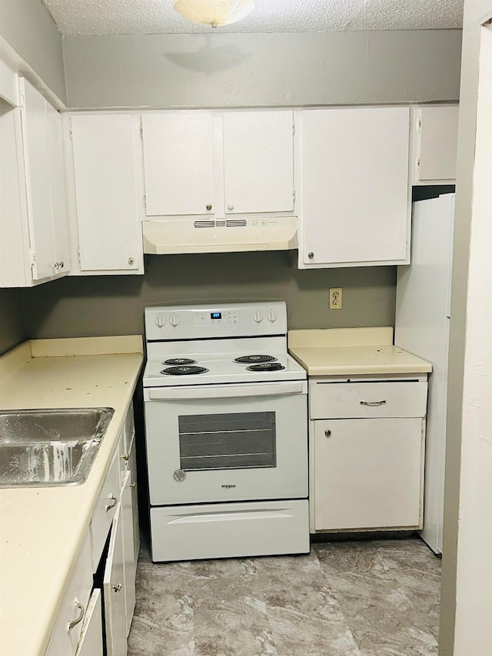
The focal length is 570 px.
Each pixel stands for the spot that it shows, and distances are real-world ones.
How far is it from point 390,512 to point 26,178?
2258mm

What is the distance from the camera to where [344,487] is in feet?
9.32

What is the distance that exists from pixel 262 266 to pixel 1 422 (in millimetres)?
1700

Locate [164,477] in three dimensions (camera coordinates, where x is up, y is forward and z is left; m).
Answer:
(-0.71, 2.72, 0.39)

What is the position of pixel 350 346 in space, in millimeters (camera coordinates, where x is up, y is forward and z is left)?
(-108, 3291, -600)

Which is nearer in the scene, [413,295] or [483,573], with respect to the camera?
[483,573]

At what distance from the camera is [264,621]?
232 cm

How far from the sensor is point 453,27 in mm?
2852

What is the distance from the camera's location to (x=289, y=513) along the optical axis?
9.11 ft

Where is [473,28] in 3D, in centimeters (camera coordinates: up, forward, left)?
(80, 153, -61)

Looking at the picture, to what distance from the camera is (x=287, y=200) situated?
9.48 feet

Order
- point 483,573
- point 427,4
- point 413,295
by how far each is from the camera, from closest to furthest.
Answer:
point 483,573
point 427,4
point 413,295

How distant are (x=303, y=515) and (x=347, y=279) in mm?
1335

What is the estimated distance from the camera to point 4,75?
188 centimetres

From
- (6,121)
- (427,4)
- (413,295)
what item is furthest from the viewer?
(413,295)

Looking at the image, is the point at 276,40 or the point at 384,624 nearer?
the point at 384,624

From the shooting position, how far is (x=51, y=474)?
76.5 inches

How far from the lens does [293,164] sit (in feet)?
9.41

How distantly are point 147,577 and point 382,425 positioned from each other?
132 centimetres

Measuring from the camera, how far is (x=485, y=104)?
4.97 ft

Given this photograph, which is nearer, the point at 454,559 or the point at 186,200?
the point at 454,559

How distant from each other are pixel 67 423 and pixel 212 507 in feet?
3.21

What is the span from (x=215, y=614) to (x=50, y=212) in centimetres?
182
